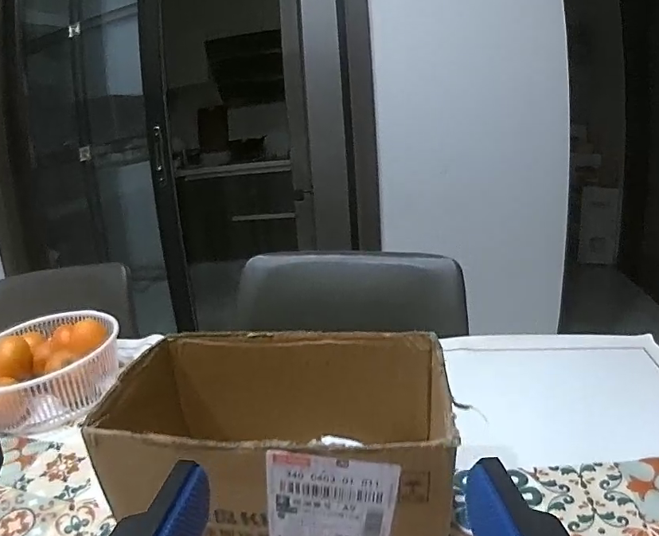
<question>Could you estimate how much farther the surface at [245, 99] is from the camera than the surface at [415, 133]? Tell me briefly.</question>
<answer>Something like 213 cm.</answer>
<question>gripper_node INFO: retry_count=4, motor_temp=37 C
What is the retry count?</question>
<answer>The retry count is 4.</answer>
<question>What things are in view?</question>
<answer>There is a cardboard box, a basket of orange fruit, a patterned tablecloth, chairs, a sliding glass door and blue gripper fingers.</answer>
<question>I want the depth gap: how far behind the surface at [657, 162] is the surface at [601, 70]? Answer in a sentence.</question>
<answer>It's 39 cm deeper.</answer>
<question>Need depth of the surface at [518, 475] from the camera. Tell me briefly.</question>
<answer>Somewhere near 41 cm.</answer>
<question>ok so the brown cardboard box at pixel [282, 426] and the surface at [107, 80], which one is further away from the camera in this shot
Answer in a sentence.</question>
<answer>My answer is the surface at [107, 80].</answer>
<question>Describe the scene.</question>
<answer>An open container stands on a dining table between two blue gripper fingers, with a basket of orange fruit to the left. Dark chairs are tucked in on the far side. Behind them, a sliding glass door opens onto a dim kitchen beside a plain pale wall.</answer>
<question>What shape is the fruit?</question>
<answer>The fruit is round.</answer>
